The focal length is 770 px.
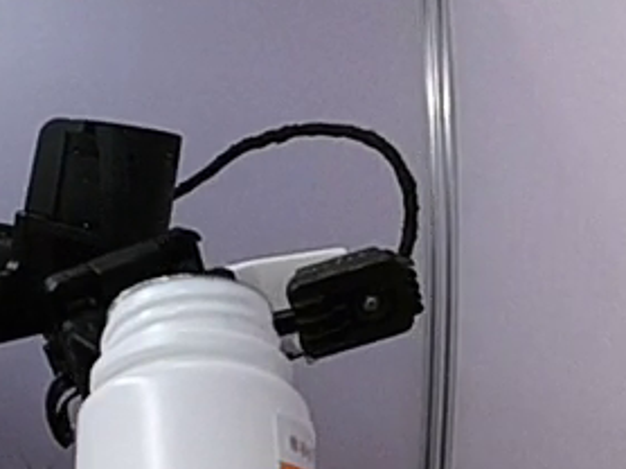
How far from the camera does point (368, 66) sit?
0.947 m

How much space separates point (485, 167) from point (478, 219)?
0.066 m

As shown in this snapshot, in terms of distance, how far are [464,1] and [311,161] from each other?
303 mm

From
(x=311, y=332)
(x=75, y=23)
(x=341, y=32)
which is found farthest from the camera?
(x=341, y=32)

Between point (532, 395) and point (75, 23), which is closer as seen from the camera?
point (75, 23)

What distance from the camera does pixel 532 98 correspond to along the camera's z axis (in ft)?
2.868

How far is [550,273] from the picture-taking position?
33.74 inches

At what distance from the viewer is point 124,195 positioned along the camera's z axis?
1.153 feet

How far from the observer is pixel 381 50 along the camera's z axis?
3.148 ft

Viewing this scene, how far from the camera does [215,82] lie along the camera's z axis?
837 mm

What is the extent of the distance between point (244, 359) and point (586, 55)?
0.799m

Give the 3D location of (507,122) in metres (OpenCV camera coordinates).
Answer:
(0.240, -0.132, 0.909)

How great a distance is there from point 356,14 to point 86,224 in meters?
0.665

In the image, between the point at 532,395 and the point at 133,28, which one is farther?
the point at 532,395

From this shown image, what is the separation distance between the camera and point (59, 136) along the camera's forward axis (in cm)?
36.4

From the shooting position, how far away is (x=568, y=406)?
825 mm

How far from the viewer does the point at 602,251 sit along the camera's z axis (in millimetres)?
791

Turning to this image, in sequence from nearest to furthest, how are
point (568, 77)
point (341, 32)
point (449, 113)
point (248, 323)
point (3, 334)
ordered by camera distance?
point (248, 323)
point (3, 334)
point (568, 77)
point (341, 32)
point (449, 113)

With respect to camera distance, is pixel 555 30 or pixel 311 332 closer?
pixel 311 332

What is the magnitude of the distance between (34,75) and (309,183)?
1.123ft

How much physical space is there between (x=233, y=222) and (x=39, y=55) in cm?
28.0

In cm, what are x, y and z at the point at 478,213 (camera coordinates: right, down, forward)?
(21.1, -2.5, 96.1)

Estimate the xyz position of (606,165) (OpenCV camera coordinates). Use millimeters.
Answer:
(319, -69, 785)
